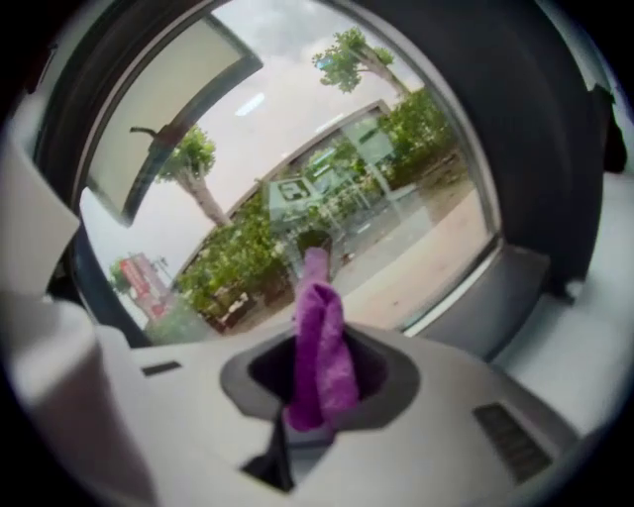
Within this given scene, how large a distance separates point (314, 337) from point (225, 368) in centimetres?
5.3

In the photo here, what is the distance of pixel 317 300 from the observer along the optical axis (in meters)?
0.094

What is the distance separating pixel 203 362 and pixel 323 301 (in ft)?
0.241

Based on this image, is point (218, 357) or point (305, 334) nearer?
point (218, 357)

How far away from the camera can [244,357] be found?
0.174 ft

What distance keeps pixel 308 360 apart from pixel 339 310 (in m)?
0.037

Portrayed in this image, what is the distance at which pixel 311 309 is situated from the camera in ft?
0.294

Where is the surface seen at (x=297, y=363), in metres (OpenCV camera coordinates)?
(-0.013, 0.069, 0.078)

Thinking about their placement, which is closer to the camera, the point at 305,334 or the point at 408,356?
the point at 408,356

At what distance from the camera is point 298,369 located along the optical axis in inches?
2.98

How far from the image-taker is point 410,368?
4.4cm

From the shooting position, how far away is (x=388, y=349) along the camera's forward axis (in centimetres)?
6.1

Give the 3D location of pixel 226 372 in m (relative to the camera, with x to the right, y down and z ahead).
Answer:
(-0.035, 0.046, 0.041)

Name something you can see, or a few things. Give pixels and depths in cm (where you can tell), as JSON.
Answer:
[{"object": "pane", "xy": [297, 149]}, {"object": "cloth", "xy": [319, 347], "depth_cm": 8.2}]

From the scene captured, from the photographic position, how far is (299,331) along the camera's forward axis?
8.3cm

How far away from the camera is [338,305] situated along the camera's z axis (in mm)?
95

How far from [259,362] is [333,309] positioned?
0.053 meters
